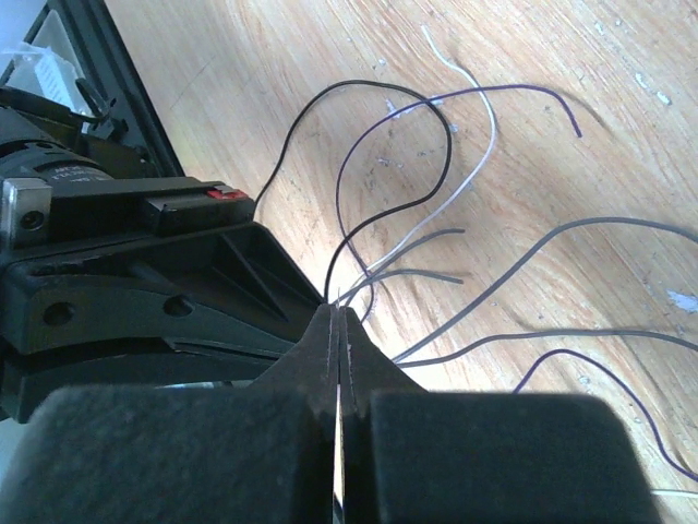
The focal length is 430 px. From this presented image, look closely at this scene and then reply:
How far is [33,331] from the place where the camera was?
4.60 inches

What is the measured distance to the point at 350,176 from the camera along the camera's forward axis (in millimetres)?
312

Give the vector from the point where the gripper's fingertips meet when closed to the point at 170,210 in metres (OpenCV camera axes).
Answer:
(-0.059, -0.038, 0.005)

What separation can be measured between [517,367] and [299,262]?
17.0 cm

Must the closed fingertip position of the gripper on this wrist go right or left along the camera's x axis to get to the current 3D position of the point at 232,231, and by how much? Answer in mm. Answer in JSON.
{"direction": "left", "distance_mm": 44}

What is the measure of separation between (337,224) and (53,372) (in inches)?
8.35

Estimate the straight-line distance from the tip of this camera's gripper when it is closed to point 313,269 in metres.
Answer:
0.177

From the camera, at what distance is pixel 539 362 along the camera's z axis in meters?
0.246

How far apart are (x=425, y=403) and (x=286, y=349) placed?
0.130 metres

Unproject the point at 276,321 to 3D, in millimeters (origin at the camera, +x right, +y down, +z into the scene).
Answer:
(-29, 22, 164)

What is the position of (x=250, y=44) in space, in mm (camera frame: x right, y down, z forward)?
(-87, -189, 365)

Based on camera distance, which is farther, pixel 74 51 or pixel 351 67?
pixel 74 51

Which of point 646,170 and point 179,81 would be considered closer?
point 646,170

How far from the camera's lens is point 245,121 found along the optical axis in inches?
14.32

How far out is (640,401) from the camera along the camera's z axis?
0.222m

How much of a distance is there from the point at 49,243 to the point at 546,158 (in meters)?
0.245

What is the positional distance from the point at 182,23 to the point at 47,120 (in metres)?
0.170

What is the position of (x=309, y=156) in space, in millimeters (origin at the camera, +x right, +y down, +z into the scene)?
(-32, -83, 330)

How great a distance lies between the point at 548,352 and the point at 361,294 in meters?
0.124

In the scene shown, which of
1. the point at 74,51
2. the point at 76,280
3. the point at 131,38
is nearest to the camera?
the point at 76,280

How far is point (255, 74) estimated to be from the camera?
1.183 ft

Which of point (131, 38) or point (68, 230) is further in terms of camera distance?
point (131, 38)

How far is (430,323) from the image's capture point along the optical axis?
278 mm

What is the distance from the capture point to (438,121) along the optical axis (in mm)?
281

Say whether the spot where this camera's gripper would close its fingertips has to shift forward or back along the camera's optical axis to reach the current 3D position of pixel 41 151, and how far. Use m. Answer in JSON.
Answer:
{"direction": "forward", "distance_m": 0.021}

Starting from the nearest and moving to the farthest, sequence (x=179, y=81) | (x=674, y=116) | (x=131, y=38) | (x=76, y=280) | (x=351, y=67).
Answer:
(x=76, y=280), (x=674, y=116), (x=351, y=67), (x=179, y=81), (x=131, y=38)

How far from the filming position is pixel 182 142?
40.1cm
